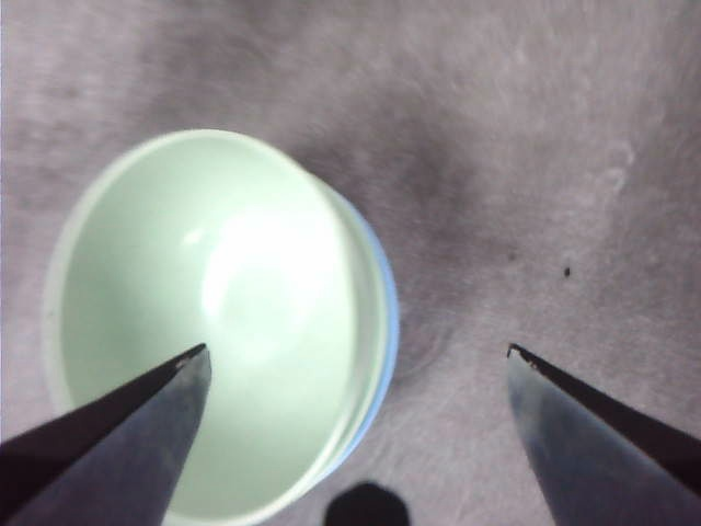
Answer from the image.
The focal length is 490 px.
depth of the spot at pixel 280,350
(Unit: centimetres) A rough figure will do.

23 centimetres

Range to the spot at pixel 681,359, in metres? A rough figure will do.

0.20 metres

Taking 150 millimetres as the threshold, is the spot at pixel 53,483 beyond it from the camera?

No

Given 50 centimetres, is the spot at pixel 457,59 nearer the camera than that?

Yes

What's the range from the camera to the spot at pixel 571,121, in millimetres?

224 millimetres

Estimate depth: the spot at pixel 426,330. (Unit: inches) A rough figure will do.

9 inches

